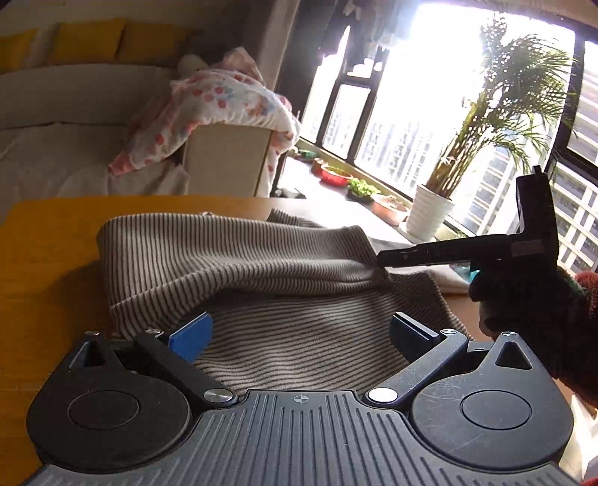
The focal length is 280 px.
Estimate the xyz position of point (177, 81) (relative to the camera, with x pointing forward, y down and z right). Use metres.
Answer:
(0.576, -0.426, -0.313)

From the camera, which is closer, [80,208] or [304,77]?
[80,208]

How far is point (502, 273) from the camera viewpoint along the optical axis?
0.202 meters

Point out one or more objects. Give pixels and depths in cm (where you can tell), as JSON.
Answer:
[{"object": "potted palm", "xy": [430, 213], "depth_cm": 180.0}, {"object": "bright window", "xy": [422, 112]}]

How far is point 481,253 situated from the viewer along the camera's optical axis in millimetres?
198

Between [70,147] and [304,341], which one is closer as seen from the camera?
[304,341]

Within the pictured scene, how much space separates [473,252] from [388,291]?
0.099 metres

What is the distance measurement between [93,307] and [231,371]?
0.383ft

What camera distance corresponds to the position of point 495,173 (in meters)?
1.706

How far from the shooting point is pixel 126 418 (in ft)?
0.149

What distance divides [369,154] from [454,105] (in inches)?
46.24

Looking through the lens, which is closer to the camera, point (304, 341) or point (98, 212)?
point (304, 341)

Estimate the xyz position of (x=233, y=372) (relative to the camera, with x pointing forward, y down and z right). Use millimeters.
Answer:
(146, 72, -38)

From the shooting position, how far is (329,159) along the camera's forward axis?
321.8cm

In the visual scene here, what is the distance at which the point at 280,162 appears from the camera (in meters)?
1.443

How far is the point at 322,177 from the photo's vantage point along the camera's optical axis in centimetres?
280.2

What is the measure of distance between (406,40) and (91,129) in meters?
2.250

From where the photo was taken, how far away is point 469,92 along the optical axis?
1.600m
